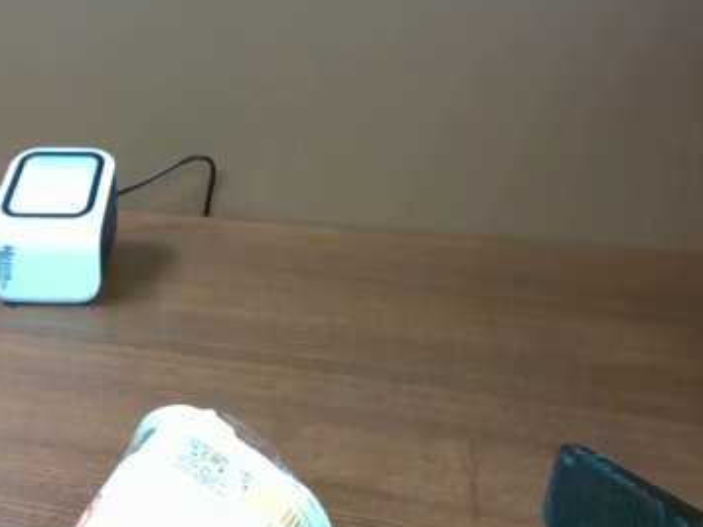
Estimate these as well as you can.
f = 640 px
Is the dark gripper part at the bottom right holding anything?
No, the part of the gripper that can be seen isn't holding anything.

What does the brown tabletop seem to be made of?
It seems to be made of wood or a wood-look laminate.

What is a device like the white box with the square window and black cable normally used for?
It looks like a scanner box, which is normally used to read barcodes or payment codes.

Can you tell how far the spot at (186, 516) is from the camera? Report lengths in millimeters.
215

